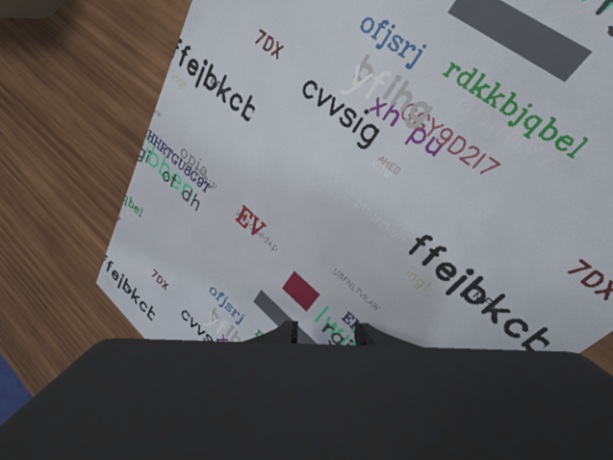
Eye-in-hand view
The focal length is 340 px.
- I need the actual distance from the point at (x=124, y=36) to the point at (x=361, y=190), not the on-screen one. Answer in inches. Roughly is fine.
= 6
- Give the depth of the point at (x=361, y=190) relative to the camera. Answer in inches. Roughly is fine.
= 5
- Taking depth into account, what's the distance between the point at (x=33, y=118) and the point at (x=65, y=12), in inches? Roughly is fine.
= 3
- depth check: the point at (x=33, y=118) beyond the point at (x=253, y=167)?
= Yep.
- What's the camera's distance to the point at (x=252, y=186), in inches? Roughly is fine.
= 6
- What depth does the camera see the point at (x=65, y=12) at, in inches? Roughly is fine.
= 8
- Tell me how far it is between the point at (x=252, y=186) and the point at (x=172, y=303). Answer in inches. Roughly is fine.
= 4
- Depth estimate for the point at (x=124, y=36), please. Answer in inches. Roughly is fine.
= 7
